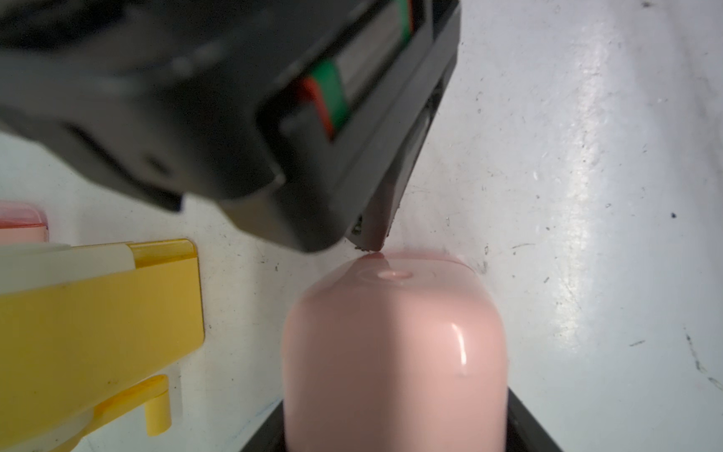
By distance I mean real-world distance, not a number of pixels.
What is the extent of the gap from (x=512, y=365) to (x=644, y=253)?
0.235ft

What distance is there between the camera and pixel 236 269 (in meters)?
0.16

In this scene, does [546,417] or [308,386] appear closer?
[308,386]

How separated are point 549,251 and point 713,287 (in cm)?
6.3

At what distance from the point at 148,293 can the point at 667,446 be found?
0.24 m

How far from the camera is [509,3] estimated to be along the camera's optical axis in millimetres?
118

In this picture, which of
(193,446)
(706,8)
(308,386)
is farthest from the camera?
(193,446)

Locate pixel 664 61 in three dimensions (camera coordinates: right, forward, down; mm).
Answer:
(123, 104, -62)

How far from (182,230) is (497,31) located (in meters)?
0.19

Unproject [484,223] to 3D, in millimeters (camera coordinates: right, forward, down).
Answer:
(57, 125, -1)

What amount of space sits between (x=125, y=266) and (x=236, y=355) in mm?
68

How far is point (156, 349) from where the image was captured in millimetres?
144

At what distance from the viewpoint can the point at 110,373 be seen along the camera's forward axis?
127 mm

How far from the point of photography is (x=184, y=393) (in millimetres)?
173

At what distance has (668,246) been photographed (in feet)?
0.35

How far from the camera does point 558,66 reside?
0.374 ft

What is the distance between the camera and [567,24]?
0.369ft

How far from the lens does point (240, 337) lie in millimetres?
161

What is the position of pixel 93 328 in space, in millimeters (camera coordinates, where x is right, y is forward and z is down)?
(-107, 122, 39)

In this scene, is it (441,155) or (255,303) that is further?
(255,303)

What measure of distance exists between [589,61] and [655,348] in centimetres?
11.8

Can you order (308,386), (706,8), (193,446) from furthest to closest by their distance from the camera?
(193,446) → (706,8) → (308,386)

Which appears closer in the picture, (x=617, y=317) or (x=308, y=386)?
(x=308, y=386)
